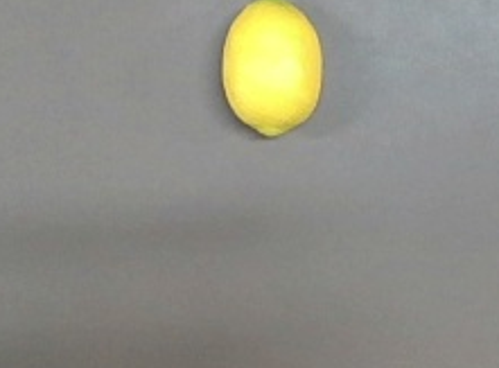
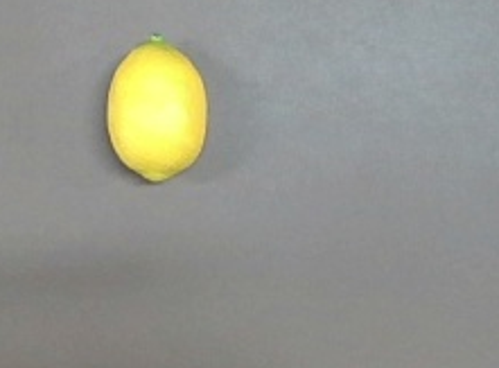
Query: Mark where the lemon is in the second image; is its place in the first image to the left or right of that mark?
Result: Right.
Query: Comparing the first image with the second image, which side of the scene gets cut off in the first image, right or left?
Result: Right.
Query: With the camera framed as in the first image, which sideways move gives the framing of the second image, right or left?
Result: Right.
